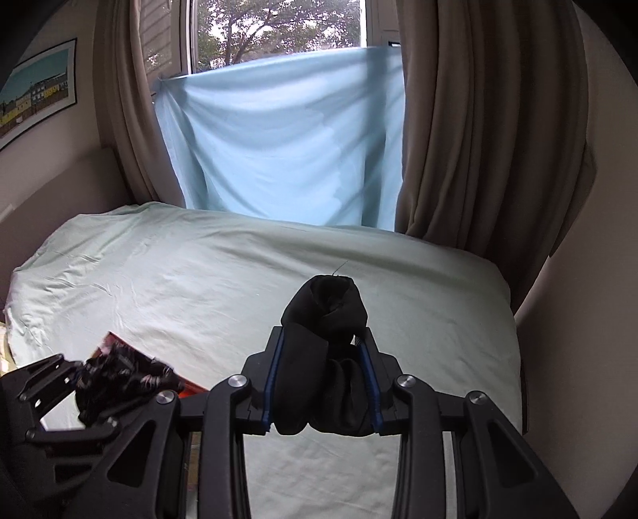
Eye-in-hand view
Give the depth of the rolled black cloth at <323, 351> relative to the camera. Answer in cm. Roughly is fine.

Approximately 10 cm.

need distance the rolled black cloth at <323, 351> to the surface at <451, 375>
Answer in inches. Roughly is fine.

Approximately 16 in.

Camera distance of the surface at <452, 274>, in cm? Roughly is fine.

Approximately 54 cm.

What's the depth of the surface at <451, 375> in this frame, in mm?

Approximately 387 mm.

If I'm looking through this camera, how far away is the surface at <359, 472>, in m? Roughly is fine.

Approximately 0.28 m.

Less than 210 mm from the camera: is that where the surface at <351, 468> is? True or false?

False.

